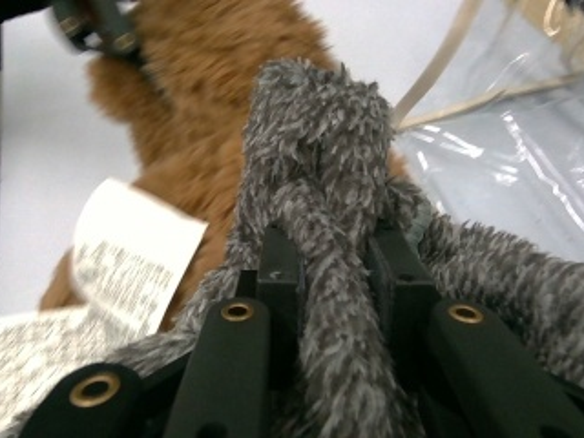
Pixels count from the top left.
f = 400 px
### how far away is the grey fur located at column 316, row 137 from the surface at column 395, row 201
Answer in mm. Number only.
28

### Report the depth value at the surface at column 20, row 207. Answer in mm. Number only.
293

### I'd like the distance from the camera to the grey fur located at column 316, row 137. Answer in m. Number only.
0.100

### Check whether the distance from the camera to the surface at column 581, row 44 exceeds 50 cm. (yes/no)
no

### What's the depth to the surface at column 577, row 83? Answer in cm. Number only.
34.9

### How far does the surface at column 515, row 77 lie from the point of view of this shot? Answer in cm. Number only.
35.6

